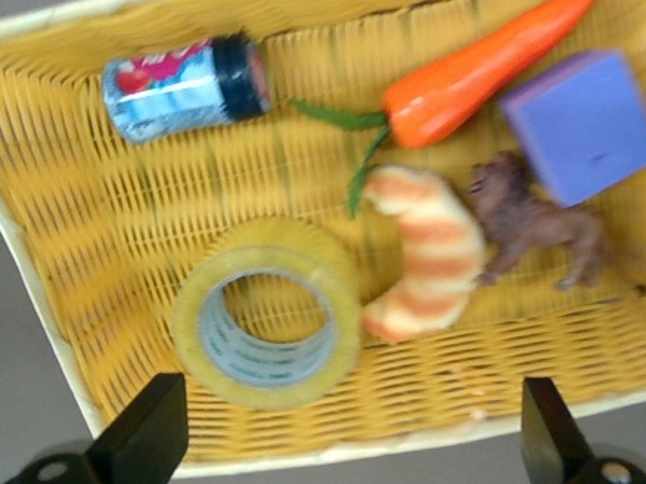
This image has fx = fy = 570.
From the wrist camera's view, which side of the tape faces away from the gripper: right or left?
Left.
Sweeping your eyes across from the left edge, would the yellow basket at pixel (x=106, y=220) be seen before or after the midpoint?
Before.
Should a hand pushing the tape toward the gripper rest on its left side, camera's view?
Yes.
